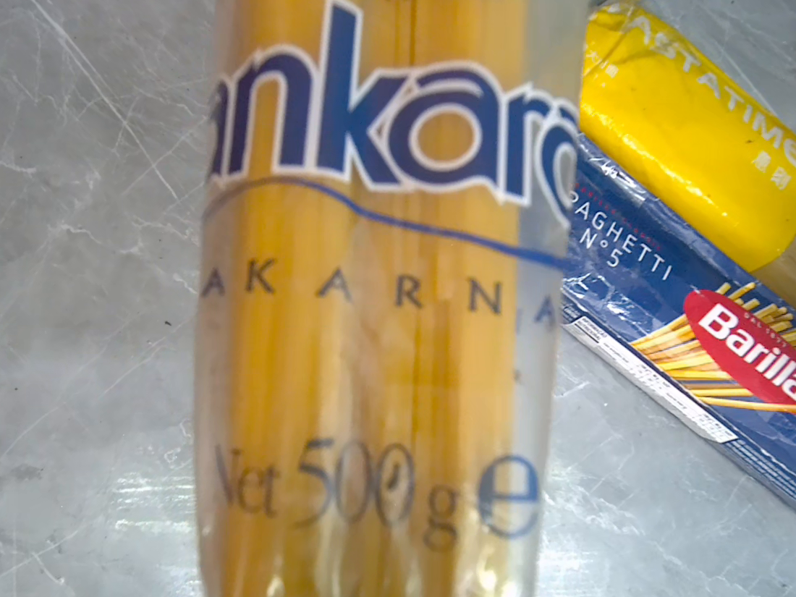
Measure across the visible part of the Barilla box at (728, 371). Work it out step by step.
Physical size ~ 7.5 cm
Opposite edges: (686, 423), (784, 303)
Apparent size = sqrt((784 - 686)**2 + (423 - 303)**2) = 155 px
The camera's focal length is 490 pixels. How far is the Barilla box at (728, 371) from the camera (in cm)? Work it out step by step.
Distance = focal length * physical size / apparent size = 490 * 7.5 / 155 = 23.7 cm
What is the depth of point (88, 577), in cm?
22.9
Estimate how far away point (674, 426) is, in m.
0.270
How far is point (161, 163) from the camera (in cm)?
24.2
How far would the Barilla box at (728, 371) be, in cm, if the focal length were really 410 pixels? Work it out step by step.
Distance = focal length * physical size / apparent size = 410 * 7.5 / 155 = 19.8 cm
